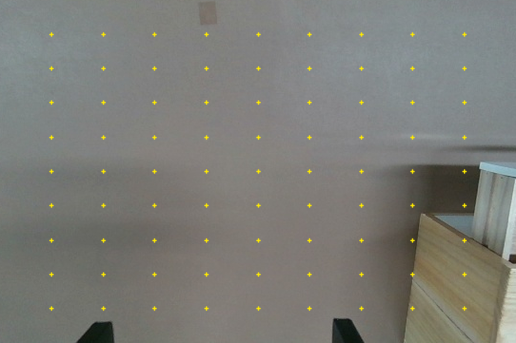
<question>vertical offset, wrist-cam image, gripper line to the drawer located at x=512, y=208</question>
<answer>up: 19 mm</answer>
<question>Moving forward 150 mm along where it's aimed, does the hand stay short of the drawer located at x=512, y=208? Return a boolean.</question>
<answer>true</answer>
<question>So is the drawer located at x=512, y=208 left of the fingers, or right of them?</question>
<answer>right</answer>
